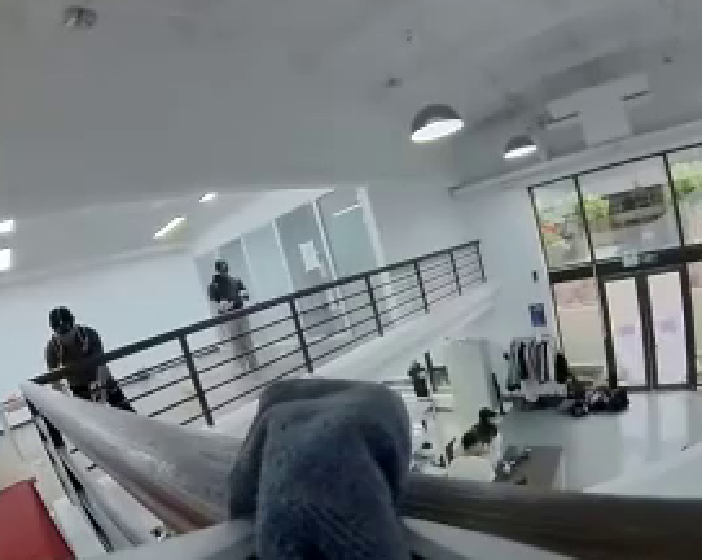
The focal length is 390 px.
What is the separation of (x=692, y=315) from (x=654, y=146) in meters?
3.02

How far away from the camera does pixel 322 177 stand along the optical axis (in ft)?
15.14

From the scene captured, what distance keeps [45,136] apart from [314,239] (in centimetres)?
429.5

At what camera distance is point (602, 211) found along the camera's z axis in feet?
21.37

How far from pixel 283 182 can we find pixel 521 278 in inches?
210.19

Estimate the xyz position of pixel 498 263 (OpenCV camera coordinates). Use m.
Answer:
(2.976, -0.376, 7.690)

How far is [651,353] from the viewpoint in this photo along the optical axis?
20.521 feet

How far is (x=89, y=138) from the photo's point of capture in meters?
2.61

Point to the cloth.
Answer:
(327,504)

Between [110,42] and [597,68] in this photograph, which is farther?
[597,68]

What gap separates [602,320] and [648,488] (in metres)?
6.56

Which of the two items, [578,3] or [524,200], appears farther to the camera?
[524,200]

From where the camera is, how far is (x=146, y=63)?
265.6 centimetres

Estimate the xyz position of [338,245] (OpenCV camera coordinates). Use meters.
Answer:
(-0.198, -0.546, 6.082)

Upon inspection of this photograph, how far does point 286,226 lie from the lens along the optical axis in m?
6.65

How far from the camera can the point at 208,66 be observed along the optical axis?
3.05m

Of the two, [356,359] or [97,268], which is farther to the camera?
[97,268]

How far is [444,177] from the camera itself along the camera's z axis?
6995 millimetres
